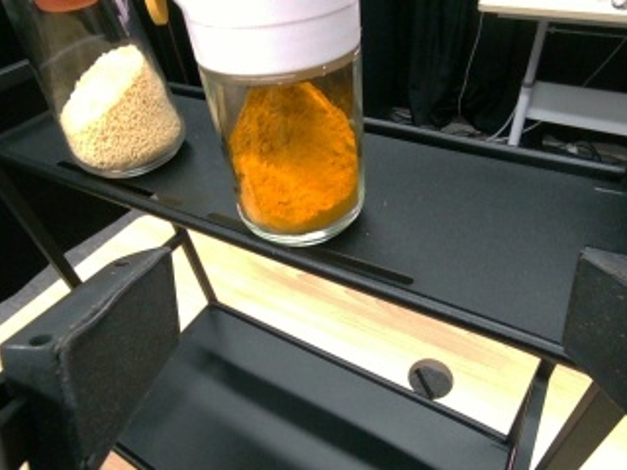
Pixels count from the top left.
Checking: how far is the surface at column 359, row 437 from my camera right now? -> 40.5 centimeters.
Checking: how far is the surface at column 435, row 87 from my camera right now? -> 216.7 centimeters.
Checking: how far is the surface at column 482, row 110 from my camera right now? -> 210.6 centimeters.
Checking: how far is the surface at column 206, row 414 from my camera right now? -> 43.9 centimeters.
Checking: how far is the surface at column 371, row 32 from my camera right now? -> 204.3 centimeters.
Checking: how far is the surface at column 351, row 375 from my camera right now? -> 45.5 centimeters.
